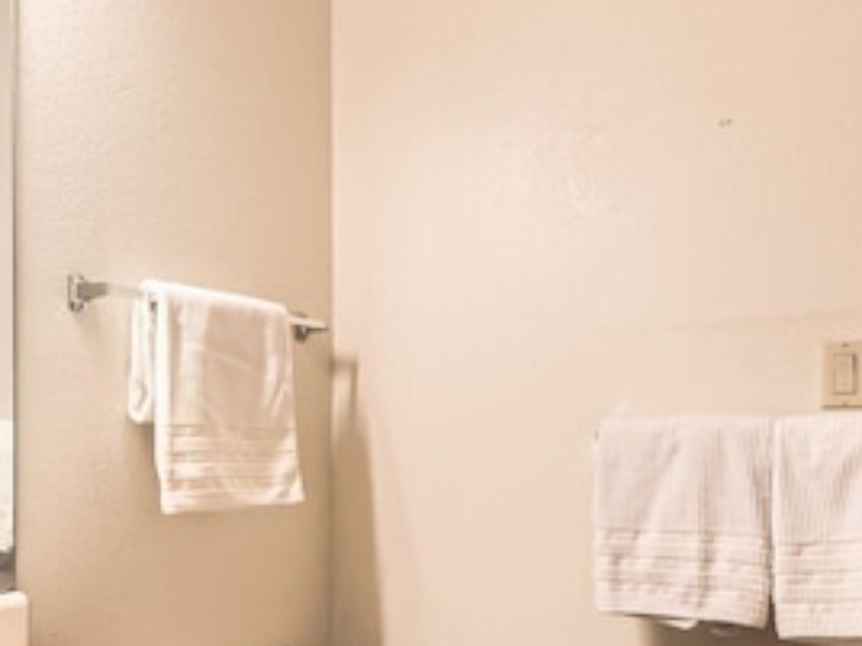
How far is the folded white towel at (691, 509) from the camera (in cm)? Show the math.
Edge pixels: (683, 415), (683, 628)
Real size ≈ 33.4 cm
Apparent size = 628 - 415 = 213 px
Focal length ≈ 860 px
Depth = focal length × real size / apparent size = 860 × 33.4 / 213 = 134.9 cm
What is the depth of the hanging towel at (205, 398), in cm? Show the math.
Edge pixels: (214, 289), (214, 512)
Real size ≈ 35.9 cm
Apparent size = 512 - 289 = 223 px
Depth = focal length × real size / apparent size = 860 × 35.9 / 223 = 138.4 cm
